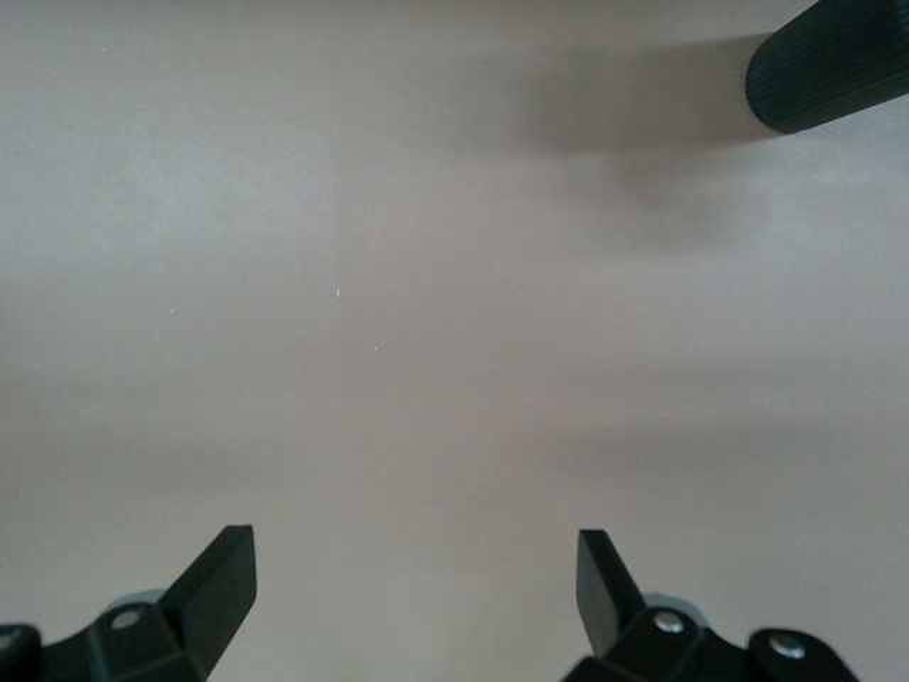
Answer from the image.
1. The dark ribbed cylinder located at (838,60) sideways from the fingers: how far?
Roughly 280 millimeters right.
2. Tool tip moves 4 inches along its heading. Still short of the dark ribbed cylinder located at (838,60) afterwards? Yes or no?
Yes
